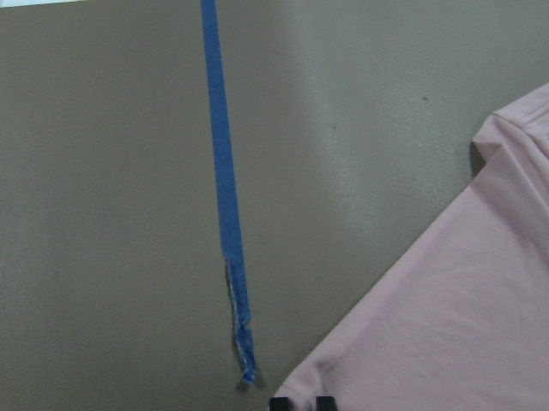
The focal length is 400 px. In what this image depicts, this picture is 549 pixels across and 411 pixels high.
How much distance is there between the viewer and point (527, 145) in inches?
8.42

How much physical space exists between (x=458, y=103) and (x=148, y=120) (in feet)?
0.592

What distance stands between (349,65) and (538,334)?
0.176 meters

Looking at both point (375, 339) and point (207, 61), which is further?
point (207, 61)

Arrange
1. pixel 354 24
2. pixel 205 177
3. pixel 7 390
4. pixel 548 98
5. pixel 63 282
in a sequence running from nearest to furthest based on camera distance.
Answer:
pixel 7 390, pixel 63 282, pixel 205 177, pixel 548 98, pixel 354 24

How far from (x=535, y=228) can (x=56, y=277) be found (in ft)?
0.755

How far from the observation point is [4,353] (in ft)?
0.551

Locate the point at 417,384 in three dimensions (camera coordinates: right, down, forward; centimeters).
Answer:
(5.8, 7.2, 16.3)

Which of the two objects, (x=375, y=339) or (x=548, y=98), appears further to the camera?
(x=548, y=98)

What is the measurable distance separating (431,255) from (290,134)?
97 mm

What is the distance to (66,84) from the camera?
23.9cm

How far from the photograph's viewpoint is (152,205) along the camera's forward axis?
0.661 feet

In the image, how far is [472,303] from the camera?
0.587 ft

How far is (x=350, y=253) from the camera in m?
0.191

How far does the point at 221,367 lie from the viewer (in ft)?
0.545

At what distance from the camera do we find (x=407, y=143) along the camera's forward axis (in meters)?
0.221

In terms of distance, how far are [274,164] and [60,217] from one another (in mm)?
111

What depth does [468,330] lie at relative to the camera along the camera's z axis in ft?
0.568

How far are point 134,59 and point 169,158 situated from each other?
0.265 ft

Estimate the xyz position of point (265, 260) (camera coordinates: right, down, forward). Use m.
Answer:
(-0.004, 0.025, 0.188)

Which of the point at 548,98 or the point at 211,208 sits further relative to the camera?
the point at 548,98

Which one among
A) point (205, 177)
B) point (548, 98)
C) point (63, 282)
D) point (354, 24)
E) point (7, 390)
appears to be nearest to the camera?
point (7, 390)

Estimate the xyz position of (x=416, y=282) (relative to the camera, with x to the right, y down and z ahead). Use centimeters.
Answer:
(6.5, 3.4, 18.3)
